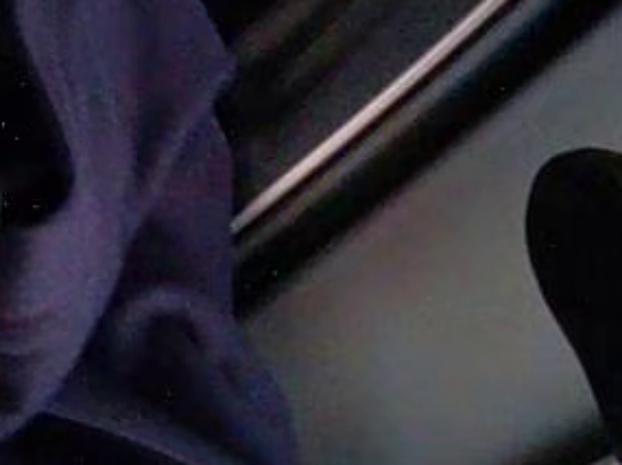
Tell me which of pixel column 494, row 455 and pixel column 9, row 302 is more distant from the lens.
Pixel column 494, row 455
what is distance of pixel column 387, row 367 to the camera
18.4 cm
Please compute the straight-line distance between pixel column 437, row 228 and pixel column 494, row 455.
4.5 cm
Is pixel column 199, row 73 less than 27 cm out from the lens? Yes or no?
Yes
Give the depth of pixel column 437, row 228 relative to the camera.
17.8 cm
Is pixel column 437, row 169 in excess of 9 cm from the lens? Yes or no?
Yes
